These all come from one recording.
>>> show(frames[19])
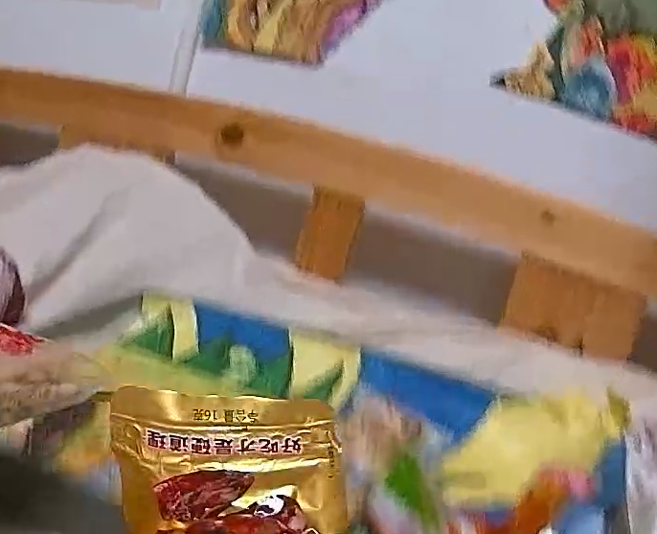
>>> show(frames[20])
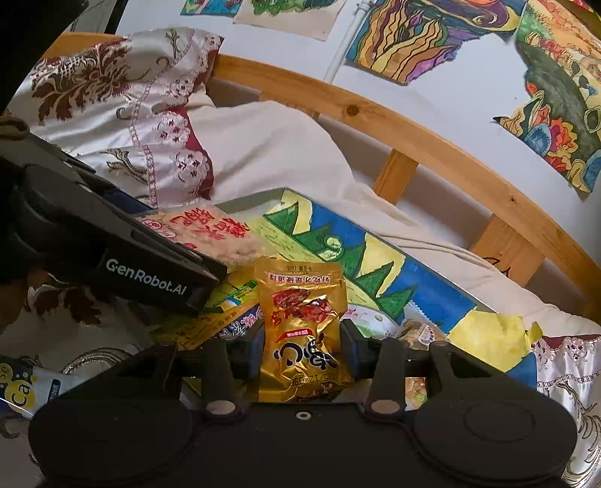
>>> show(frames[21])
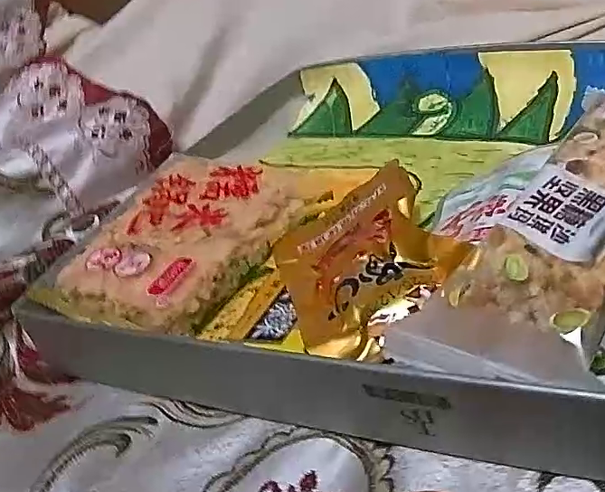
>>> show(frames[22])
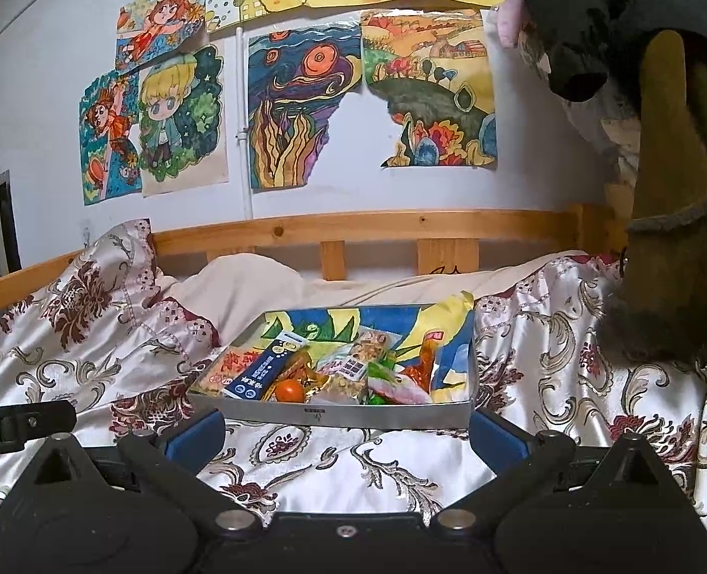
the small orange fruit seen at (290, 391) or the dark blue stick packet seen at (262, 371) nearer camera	small orange fruit
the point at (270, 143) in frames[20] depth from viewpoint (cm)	37
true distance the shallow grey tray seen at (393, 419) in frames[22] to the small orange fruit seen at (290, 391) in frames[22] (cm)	12
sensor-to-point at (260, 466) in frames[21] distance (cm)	20
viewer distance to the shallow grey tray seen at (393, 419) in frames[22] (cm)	37
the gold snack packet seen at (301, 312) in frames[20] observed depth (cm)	15
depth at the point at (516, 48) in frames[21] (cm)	36
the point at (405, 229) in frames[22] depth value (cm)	71
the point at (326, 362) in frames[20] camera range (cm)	13
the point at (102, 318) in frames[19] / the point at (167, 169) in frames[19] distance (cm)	18
